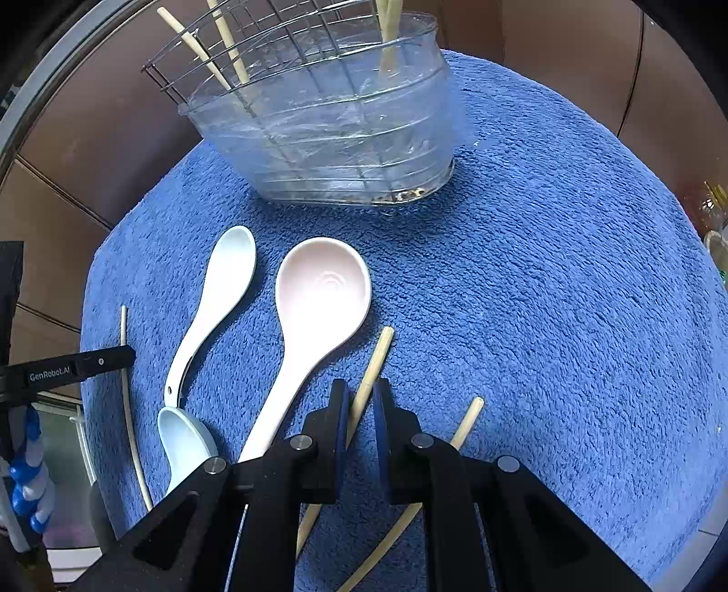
the white spoon at x=218, y=291 camera range: 6.2 inches.
the pale blue spoon at x=181, y=437 z distance from camera: 5.0 inches.
point x=162, y=495 camera depth: 5.3 inches.
lens-to-pink spoon at x=318, y=291 distance: 5.2 inches.
depth of point x=174, y=293: 7.3 inches.
